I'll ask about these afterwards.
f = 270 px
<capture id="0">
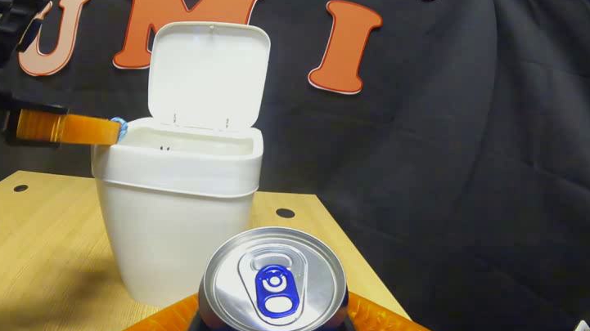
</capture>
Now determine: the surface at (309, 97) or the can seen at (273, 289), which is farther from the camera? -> surface at (309, 97)
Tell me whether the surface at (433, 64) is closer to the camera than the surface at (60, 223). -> no
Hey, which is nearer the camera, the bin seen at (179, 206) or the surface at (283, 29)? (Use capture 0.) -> bin seen at (179, 206)
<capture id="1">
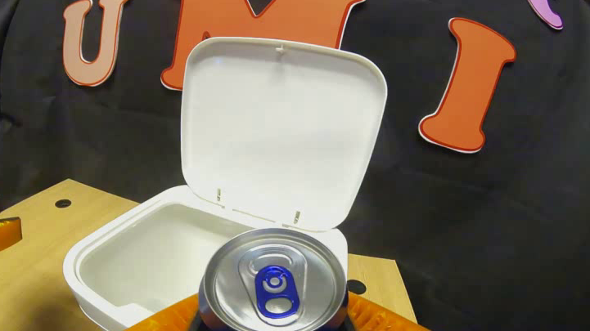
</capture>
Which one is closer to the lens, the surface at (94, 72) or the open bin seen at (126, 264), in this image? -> open bin seen at (126, 264)
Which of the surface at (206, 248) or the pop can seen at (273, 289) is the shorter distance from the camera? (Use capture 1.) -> pop can seen at (273, 289)
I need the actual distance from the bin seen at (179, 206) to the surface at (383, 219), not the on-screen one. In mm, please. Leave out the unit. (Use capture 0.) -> 707
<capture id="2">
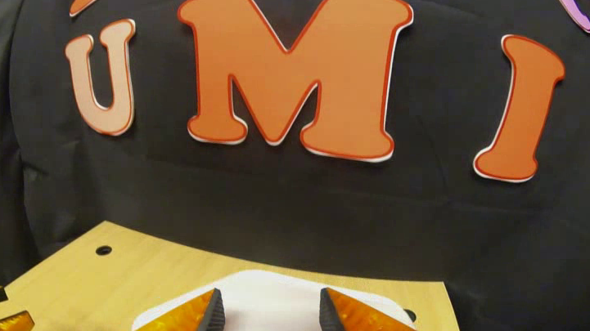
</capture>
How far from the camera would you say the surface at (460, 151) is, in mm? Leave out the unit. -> 369
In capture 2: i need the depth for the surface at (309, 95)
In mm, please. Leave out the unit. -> 379
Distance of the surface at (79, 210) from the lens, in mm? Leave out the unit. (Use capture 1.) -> 531
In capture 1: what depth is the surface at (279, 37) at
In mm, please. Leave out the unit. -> 396
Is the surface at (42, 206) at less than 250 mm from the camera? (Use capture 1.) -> no
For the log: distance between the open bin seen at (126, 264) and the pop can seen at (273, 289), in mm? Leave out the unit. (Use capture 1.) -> 187
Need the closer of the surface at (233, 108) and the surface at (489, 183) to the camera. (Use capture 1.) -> surface at (233, 108)
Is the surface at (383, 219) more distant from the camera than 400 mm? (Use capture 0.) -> yes
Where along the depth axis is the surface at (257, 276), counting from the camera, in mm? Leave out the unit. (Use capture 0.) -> 97
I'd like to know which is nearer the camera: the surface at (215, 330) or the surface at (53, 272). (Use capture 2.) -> surface at (215, 330)
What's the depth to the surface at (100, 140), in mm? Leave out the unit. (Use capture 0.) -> 188
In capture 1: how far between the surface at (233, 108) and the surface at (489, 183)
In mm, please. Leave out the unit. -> 537
